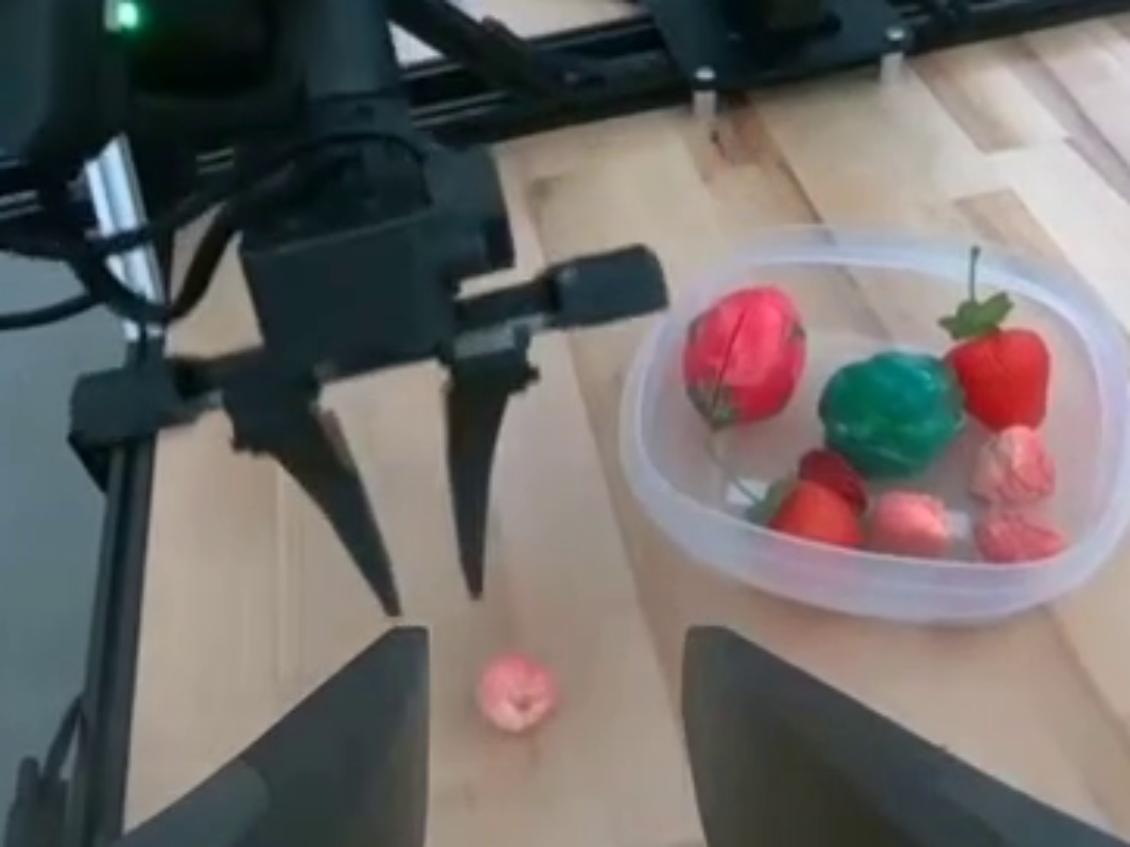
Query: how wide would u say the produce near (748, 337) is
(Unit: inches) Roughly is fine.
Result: Approximately 2 in.
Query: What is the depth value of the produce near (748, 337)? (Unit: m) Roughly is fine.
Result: About 0.39 m.
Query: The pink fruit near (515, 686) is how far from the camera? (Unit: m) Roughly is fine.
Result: It's about 0.35 m away.
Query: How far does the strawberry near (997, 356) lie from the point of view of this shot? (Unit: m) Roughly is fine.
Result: It's 0.38 m away.
